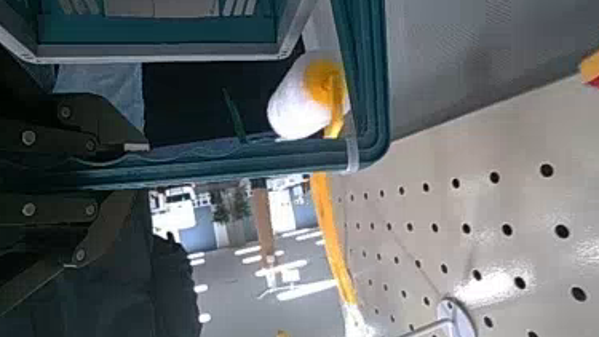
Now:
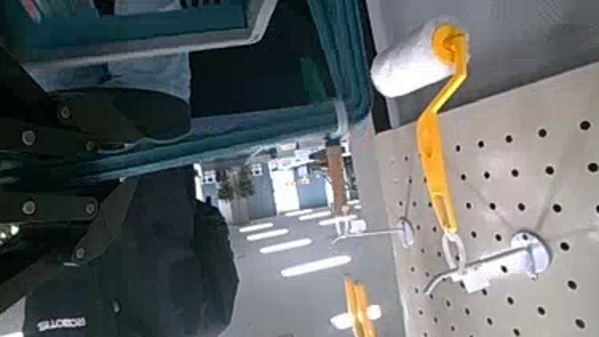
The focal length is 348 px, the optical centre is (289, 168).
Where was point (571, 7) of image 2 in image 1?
[479, 35]
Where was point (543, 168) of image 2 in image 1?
[460, 225]
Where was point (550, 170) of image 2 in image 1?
[466, 228]
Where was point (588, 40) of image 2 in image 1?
[499, 74]
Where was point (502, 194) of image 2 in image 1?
[425, 251]
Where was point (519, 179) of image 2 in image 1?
[439, 236]
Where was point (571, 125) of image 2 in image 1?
[481, 176]
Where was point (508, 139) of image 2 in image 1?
[425, 188]
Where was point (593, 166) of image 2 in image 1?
[507, 229]
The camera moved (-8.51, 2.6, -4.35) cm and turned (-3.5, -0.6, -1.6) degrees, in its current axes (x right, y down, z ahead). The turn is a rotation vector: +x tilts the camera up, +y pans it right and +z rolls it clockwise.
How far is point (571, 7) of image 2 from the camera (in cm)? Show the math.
In image 1: (479, 35)
Lens distortion: small
Without the rotation = (479, 35) rotated by (3.5, 0.6, 1.6) degrees = (493, 15)
Parallax in x = 493 - 571 = -78 px
Pixels from centre = 493 - 289 = 204 px
Depth = (focal length · move right - pixels from centre · move ahead) / parallax = (348 · (-8.51) - 204 · (-4.35)) / (-78) = (-2961.48 - (-887.4)) / (-78) = -2074.08 / (-78) = 26.6 cm
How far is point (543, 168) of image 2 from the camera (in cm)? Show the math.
In image 1: (460, 225)
Lens distortion: small
Without the rotation = (460, 225) rotated by (3.5, 0.6, 1.6) degrees = (462, 208)
Parallax in x = 462 - 543 = -81 px
Pixels from centre = 462 - 289 = 173 px
Depth = (focal length · move right - pixels from centre · move ahead) / parallax = (348 · (-8.51) - 173 · (-4.35)) / (-81) = (-2961.48 - (-752.55)) / (-81) = -2208.93 / (-81) = 27.3 cm
